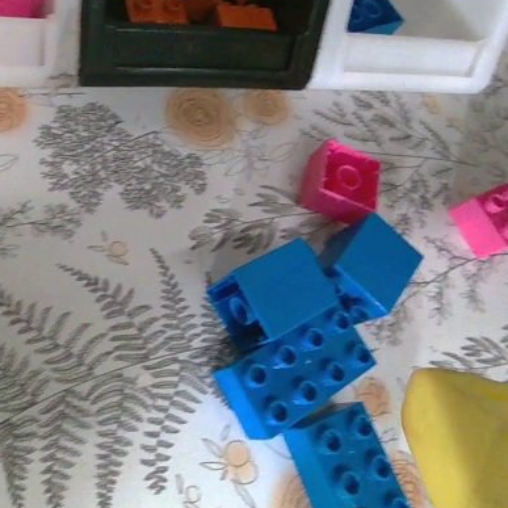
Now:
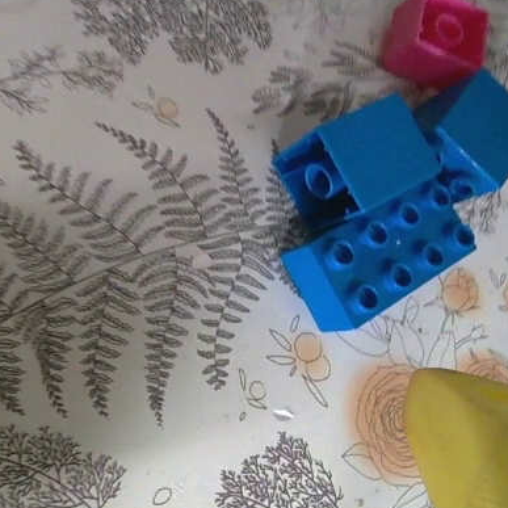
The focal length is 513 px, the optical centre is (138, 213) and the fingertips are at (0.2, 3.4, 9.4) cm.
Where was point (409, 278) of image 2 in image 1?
[315, 394]
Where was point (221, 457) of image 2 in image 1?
out of view
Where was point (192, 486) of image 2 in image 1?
out of view
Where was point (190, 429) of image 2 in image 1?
out of view
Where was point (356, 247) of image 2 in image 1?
[269, 368]
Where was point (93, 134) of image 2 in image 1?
[55, 274]
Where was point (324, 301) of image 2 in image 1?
[247, 413]
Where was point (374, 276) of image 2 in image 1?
[286, 392]
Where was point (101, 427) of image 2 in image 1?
out of view
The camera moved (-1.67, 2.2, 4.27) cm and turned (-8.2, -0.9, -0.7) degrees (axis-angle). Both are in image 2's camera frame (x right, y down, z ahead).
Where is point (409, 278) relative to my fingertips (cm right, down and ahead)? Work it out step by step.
Match in image 1: (315, 394)
Lens distortion: small
Corrected for the turn = (315, 394) rotated by (8.2, 0.9, 0.7) degrees = (315, 318)
Parallax in x = 315 - 409 = -94 px
Pixels from centre = 315 - 138 = 177 px
Depth = (focal length * move right - pixels from centre * move ahead) / parallax = (513 * (-1.67) - 177 * 4.27) / (-94) = (-856.71 - 755.79) / (-94) = -1612.5 / (-94) = 17.2 cm
Right of the camera = (x - centre x) * depth / focal length = (409 - 138) * 17.2 / 513 = 9.1 cm
Down from the camera = (y - centre y) * depth / focal length = (278 - 213) * 17.2 / 513 = 2.2 cm
From the fingertips = (right, down, depth) - fingertips = (9.1, 2.2, 17.2) - (0.2, 3.4, 9.4) = (8.9, -1.2, 7.8) cm
If I closed now, would that point be between the fingertips? no
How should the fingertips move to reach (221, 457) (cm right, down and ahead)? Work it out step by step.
Match in image 1: out of view, so can't triangulate
Depth: about 16.3 cm
Right of the camera = (x - centre x) * depth / focal length = (221 - 138) * 16.3 / 513 = 2.6 cm
Down from the camera = (y - centre y) * depth / focal length = (457 - 213) * 16.3 / 513 = 7.8 cm
From the fingertips = (right, down, depth) - fingertips = (2.6, 7.8, 16.3) - (0.2, 3.4, 9.4) = (2.4, 4.4, 6.9) cm
If I closed now, would that point be between the fingertips? no
